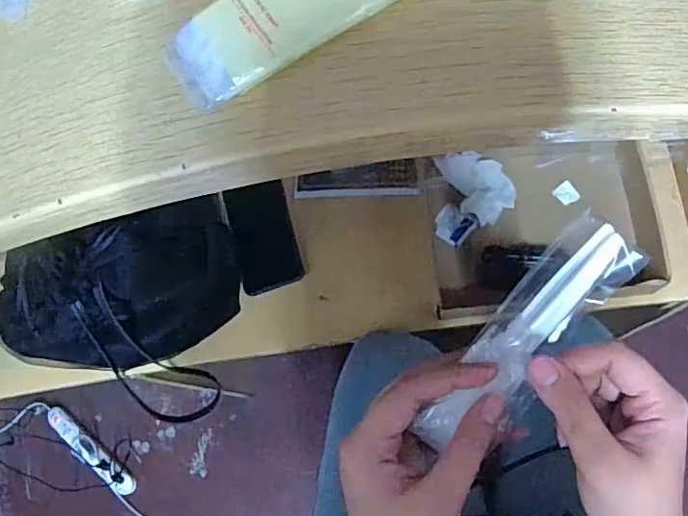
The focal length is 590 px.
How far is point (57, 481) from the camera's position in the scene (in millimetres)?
1255

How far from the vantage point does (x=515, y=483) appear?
536 millimetres

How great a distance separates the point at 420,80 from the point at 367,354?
468 millimetres

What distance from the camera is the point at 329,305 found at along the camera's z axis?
0.694 meters

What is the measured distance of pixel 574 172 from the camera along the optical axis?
2.318ft

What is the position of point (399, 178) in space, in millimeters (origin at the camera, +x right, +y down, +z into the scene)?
(68, -102, 745)

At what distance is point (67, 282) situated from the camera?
0.587 metres

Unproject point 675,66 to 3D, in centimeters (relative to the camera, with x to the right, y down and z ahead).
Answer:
(14.1, -9.3, 22.4)

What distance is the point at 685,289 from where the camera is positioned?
0.654 metres

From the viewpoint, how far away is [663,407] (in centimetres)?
25.2

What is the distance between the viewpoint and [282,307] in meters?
0.704

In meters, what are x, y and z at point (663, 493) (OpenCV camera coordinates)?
(0.153, 0.109, 0.236)

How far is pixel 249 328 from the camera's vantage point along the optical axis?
0.702 metres

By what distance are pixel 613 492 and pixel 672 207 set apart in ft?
1.820
